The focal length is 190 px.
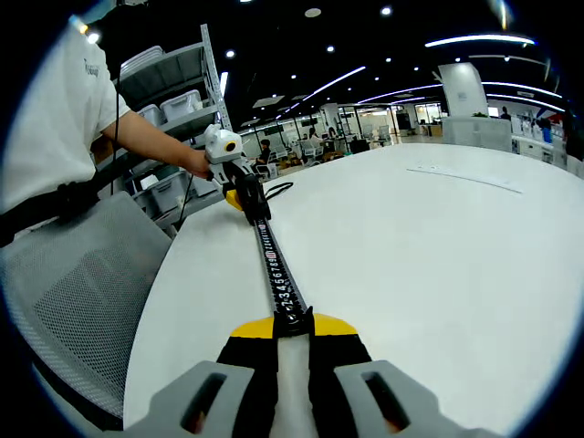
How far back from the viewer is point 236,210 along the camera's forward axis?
47.4 centimetres

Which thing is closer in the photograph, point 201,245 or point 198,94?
point 201,245

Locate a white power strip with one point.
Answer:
(466, 176)

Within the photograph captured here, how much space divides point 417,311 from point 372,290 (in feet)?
0.13

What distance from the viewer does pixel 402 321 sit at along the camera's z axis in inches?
3.98

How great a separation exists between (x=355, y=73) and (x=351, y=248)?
221.73 inches

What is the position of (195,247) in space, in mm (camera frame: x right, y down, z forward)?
(-182, 40, 320)

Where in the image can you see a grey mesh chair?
(73,292)

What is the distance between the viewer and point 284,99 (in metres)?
4.84

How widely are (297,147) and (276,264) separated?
5563mm

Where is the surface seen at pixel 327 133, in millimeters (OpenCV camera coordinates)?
(931, -2666, 5090)

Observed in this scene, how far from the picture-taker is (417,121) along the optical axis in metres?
4.64

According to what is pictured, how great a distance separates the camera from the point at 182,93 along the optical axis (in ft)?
4.15

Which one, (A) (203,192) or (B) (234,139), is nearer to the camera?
(B) (234,139)

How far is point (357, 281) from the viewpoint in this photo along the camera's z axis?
15.0 cm

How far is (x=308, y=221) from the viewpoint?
288 millimetres

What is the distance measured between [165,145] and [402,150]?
867 millimetres

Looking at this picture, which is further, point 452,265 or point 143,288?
point 143,288

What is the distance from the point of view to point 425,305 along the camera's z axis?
0.10m
